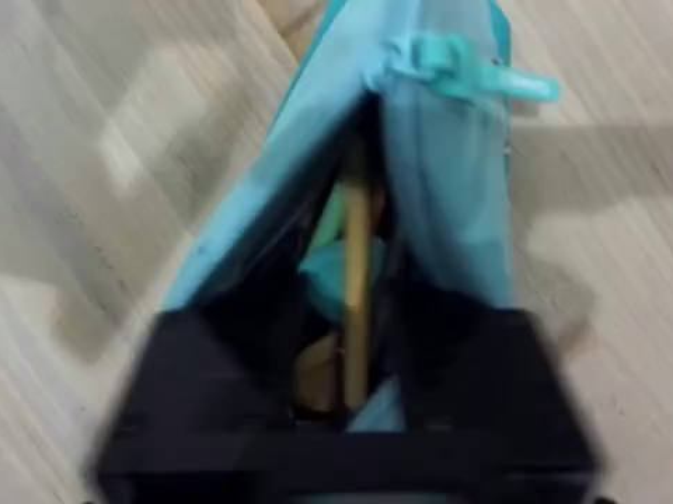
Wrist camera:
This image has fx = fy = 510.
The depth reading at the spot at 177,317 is 6.2 inches.
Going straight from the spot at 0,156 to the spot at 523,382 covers 10.7 inches.
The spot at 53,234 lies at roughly 10.5 inches from the camera.
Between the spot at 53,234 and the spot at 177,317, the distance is 5.9 inches.
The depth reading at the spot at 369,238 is 8.1 inches.
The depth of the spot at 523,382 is 4.9 inches.
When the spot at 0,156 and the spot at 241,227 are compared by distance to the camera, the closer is the spot at 241,227.
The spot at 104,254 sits 10.4 inches from the camera.
